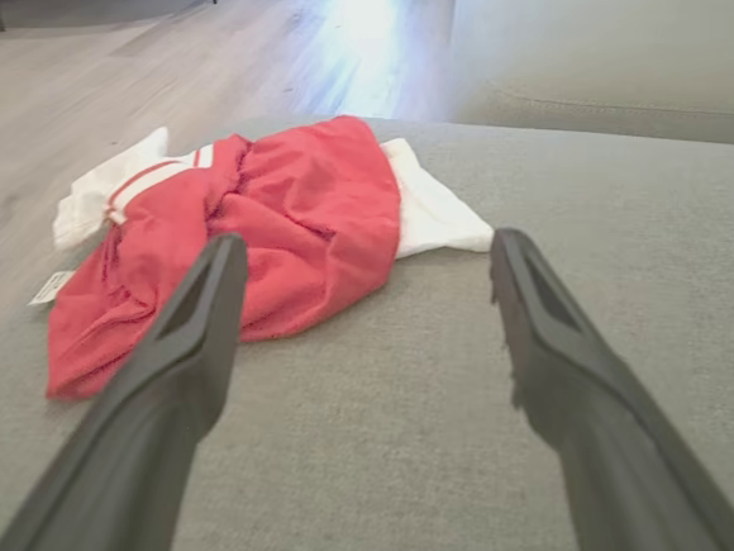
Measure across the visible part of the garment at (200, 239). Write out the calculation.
Physical span: about 19.6 cm
Edges: (71, 279), (397, 179)
Apparent span = sqrt((397 - 71)^2 + (279 - 179)^2) = 341 px
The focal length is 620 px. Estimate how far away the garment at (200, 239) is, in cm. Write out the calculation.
Depth = focal length * physical span / apparent span = 620 * 19.6 / 341 = 35.6 cm
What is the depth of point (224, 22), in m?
2.121
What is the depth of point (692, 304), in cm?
30.8
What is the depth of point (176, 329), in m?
0.086
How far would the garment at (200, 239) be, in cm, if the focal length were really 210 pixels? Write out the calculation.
Depth = focal length * physical span / apparent span = 210 * 19.6 / 341 = 12.1 cm
